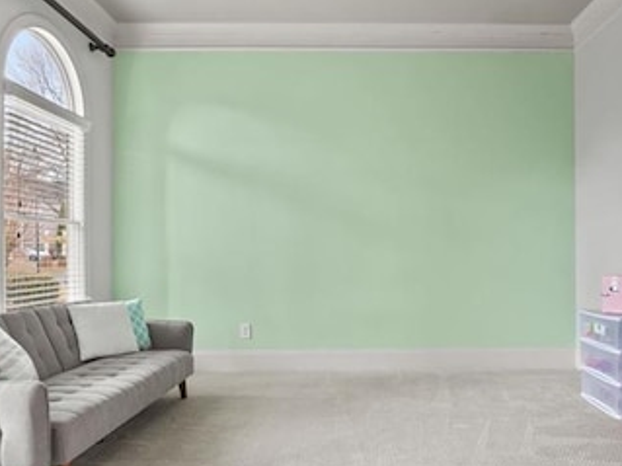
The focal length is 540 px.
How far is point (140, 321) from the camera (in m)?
3.78
